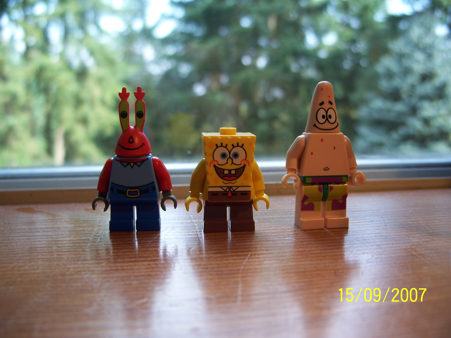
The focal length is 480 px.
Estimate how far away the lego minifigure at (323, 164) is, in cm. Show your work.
Edge pixels: (325, 81), (302, 229)
Physical span ≈ 4.7 cm
Span in the image = sqrt((325 - 302)^2 + (229 - 81)^2) = 150 px
Distance = focal length * physical span / span in the image = 480 * 4.7 / 150 = 15.0 cm
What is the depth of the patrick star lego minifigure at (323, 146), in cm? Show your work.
Edge pixels: (327, 81), (300, 228)
Physical span ≈ 4.7 cm
Span in the image = sqrt((327 - 300)^2 + (228 - 81)^2) = 149 px
Distance = focal length * physical span / span in the image = 480 * 4.7 / 149 = 15.1 cm
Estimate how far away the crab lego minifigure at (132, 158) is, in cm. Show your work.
Edge pixels: (138, 86), (142, 230)
Physical span ≈ 4.5 cm
Span in the image = sqrt((142 - 138)^2 + (230 - 86)^2) = 144 px
Distance = focal length * physical span / span in the image = 480 * 4.5 / 144 = 15.0 cm
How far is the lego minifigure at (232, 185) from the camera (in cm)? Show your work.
Edge pixels: (226, 127), (226, 231)
Physical span ≈ 3.2 cm
Span in the image = 231 - 127 = 104 px
Distance = focal length * physical span / span in the image = 480 * 3.2 / 104 = 14.8 cm
